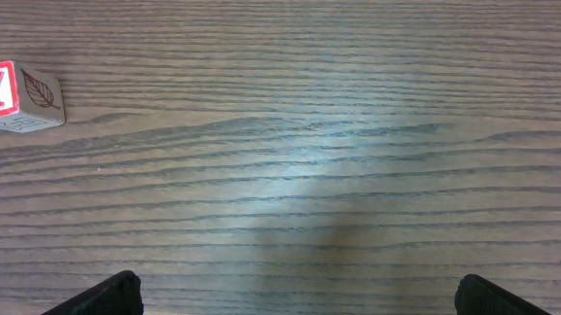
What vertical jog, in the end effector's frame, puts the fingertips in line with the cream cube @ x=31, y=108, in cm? Up by 3.2 centimeters
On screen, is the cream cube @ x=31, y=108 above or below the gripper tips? Above
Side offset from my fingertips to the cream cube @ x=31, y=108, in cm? Left by 15.5 centimeters
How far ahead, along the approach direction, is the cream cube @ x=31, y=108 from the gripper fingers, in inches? 4.0 inches
